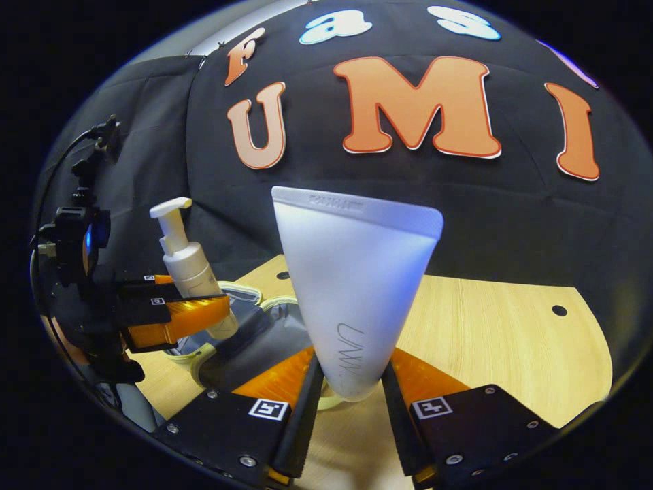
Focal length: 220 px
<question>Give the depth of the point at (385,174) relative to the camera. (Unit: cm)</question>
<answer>48.6 cm</answer>
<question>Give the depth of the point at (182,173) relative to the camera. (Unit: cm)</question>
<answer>78.0 cm</answer>
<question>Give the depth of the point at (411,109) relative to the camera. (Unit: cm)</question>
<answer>36.6 cm</answer>
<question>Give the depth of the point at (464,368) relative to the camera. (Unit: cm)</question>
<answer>27.2 cm</answer>
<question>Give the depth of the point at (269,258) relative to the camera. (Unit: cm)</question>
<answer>84.8 cm</answer>
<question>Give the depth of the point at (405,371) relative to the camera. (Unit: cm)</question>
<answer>9.5 cm</answer>
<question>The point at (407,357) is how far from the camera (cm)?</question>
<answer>11.1 cm</answer>
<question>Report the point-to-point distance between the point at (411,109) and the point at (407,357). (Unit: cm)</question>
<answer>51.1 cm</answer>
